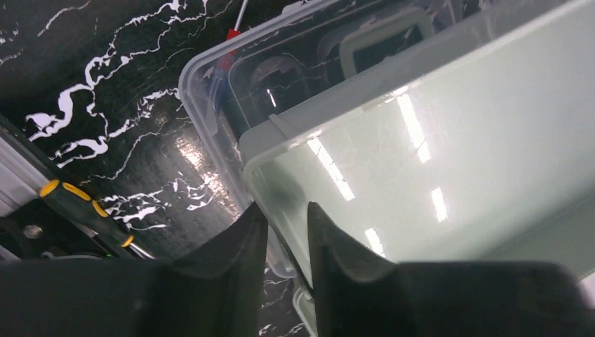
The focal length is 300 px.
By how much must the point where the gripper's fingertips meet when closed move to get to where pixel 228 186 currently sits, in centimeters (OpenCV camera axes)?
(-7.3, 0.0, 20.8)

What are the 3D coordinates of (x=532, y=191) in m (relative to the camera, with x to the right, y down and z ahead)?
(0.160, 0.013, 0.199)

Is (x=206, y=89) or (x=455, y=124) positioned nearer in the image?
(x=455, y=124)

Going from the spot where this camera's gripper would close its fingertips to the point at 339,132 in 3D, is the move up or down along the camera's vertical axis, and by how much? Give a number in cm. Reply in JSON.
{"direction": "up", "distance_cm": 3.7}

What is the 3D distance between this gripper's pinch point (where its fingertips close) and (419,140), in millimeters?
84

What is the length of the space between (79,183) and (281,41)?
0.843 ft

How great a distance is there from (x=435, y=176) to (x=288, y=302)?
1.140 feet

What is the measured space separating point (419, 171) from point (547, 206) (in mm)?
104

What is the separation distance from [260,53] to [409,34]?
0.566 feet

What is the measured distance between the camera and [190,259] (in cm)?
7.9

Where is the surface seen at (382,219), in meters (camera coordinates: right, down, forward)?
(0.054, 0.028, 0.180)

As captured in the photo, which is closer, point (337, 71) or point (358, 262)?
point (358, 262)

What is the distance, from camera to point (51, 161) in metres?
0.30

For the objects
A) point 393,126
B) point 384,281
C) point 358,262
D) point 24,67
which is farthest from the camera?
point 24,67

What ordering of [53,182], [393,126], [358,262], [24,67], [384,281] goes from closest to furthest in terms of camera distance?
1. [384,281]
2. [358,262]
3. [393,126]
4. [24,67]
5. [53,182]

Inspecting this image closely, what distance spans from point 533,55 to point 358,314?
0.19 metres

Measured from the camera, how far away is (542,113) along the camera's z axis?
0.18 meters

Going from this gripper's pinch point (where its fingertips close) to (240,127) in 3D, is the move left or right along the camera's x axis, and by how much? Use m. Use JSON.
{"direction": "left", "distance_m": 0.055}

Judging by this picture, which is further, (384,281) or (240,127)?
(240,127)

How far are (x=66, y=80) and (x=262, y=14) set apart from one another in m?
0.19

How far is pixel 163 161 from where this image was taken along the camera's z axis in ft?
1.07

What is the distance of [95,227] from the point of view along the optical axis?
322mm

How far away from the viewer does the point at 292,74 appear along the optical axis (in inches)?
12.87

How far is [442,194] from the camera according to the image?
18.6cm

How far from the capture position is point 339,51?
0.33 m

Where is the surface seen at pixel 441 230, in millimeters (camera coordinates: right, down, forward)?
(97, 38, 195)

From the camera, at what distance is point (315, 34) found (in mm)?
317
